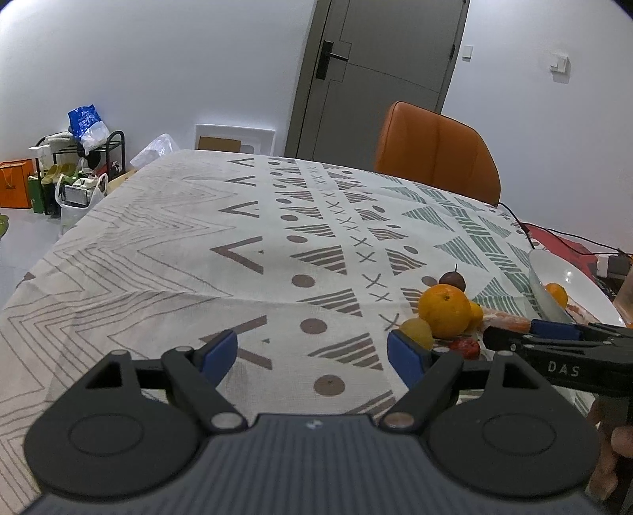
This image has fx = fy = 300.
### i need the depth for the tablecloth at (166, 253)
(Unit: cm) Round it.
Approximately 22 cm.

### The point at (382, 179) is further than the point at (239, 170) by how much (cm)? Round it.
Approximately 10 cm.

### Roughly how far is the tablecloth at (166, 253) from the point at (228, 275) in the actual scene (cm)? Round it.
Approximately 6 cm.

